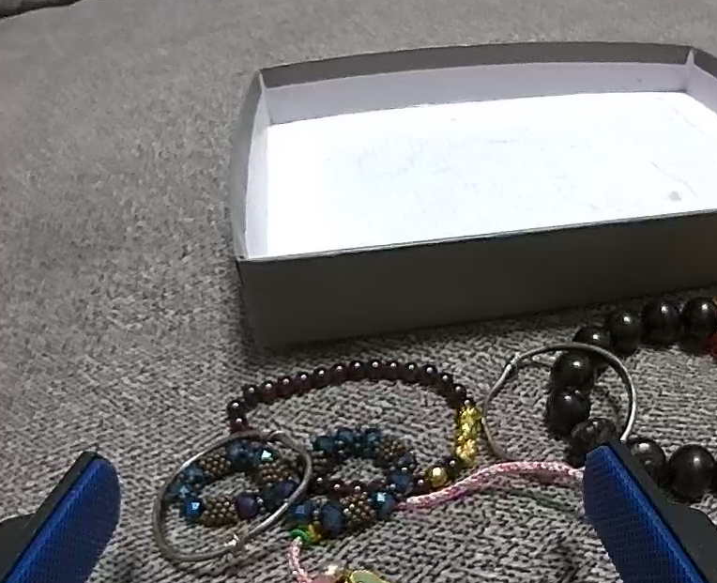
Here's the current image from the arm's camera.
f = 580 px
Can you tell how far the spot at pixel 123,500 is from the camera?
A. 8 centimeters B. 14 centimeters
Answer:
B
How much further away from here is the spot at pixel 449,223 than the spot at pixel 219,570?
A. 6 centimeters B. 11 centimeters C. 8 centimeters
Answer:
B
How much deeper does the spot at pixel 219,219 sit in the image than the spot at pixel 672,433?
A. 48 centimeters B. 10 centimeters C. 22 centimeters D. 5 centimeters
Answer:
B
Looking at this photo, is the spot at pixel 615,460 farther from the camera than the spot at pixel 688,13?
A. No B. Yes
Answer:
A
